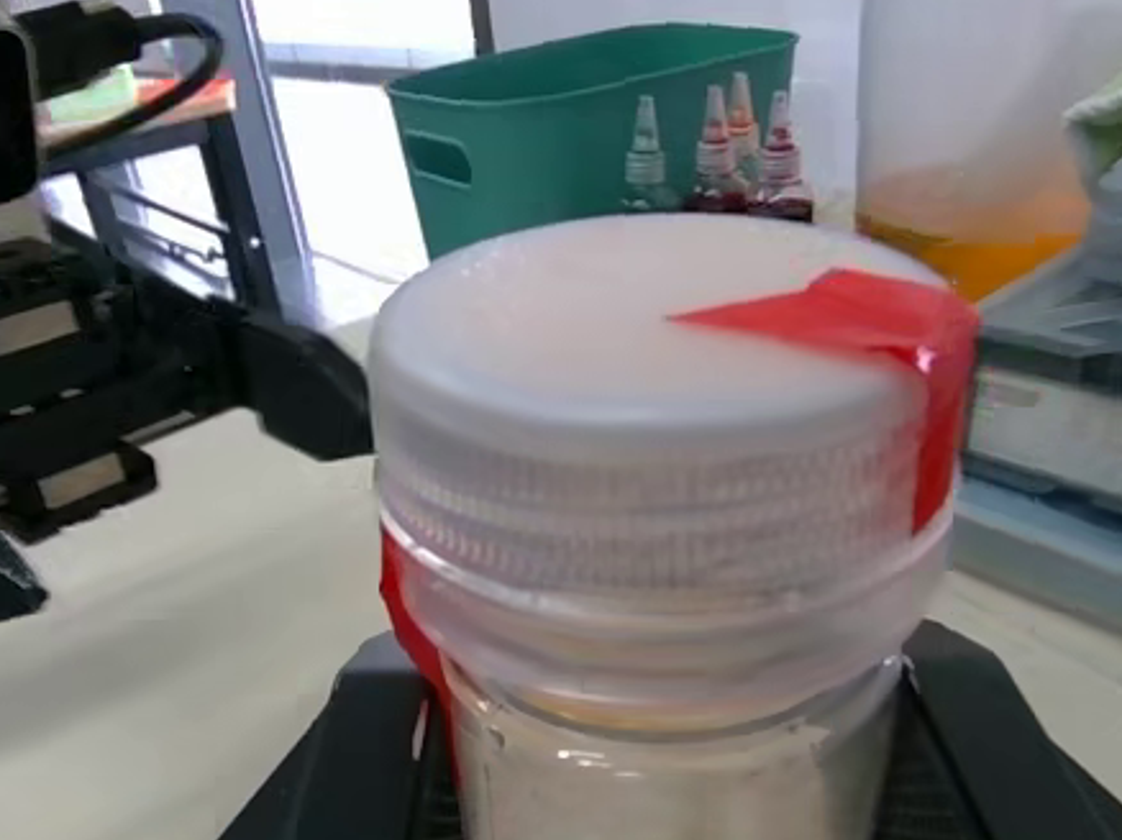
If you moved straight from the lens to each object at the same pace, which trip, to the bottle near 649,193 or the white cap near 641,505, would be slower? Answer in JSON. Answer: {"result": "the bottle"}
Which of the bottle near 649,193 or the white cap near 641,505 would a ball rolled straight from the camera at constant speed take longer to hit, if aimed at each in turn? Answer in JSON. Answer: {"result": "the bottle"}
